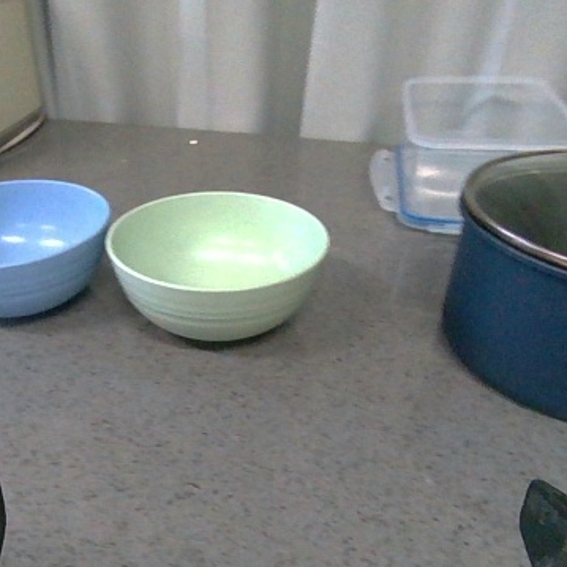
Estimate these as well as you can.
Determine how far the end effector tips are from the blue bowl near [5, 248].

approx. 39 centimetres

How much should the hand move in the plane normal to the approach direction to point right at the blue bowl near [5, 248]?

15 centimetres to the left, 9 centimetres down

